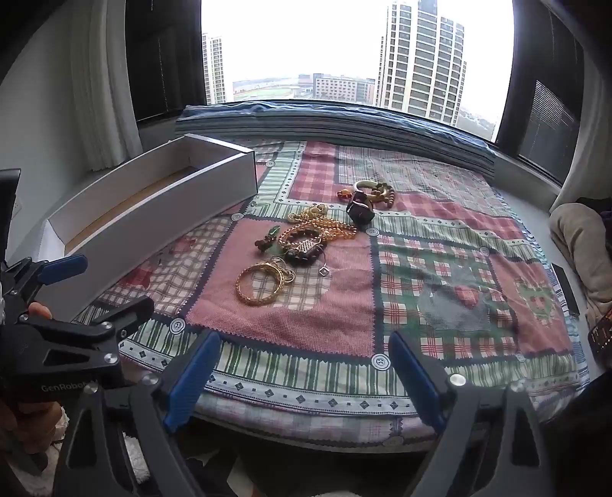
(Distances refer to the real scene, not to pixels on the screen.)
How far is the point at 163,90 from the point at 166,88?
0.052ft

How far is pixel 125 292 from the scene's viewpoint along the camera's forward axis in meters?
0.296

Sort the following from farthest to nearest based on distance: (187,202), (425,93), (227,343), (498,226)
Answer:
(425,93) > (498,226) > (187,202) > (227,343)

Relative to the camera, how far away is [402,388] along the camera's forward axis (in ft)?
0.717

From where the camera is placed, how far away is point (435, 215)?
17.29 inches

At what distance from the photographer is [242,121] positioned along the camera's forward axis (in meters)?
0.690

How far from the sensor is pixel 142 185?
0.518m

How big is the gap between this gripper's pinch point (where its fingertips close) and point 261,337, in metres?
0.148

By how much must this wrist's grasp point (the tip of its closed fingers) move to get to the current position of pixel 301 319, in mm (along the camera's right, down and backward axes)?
(-2, 30, -147)

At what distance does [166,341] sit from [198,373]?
209 mm

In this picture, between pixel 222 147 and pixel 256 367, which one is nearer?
pixel 256 367

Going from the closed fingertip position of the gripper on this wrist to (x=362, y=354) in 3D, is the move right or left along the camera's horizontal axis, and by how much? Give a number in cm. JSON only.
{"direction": "right", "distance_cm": 6.9}

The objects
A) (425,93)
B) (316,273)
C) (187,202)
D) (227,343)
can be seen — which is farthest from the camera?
(425,93)

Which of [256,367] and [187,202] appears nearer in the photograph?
[256,367]

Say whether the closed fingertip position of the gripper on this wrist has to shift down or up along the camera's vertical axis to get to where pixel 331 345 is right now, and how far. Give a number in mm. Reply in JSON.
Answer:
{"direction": "down", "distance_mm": 58}

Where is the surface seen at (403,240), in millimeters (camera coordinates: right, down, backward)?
(179, -42, -390)

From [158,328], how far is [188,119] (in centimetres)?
81.7

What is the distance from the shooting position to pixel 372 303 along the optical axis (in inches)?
11.74

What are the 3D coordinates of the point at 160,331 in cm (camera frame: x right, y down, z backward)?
(-18.2, 8.6, -25.4)

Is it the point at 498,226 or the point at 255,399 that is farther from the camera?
the point at 498,226

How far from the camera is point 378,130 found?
0.642 m

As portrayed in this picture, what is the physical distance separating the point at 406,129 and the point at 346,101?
275mm

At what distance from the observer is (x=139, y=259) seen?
337mm

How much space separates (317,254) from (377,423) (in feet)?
0.817

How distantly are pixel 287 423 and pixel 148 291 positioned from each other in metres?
0.266

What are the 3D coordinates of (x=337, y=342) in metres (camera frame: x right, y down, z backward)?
(0.041, 0.092, -0.263)

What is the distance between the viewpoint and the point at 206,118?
2.281 feet
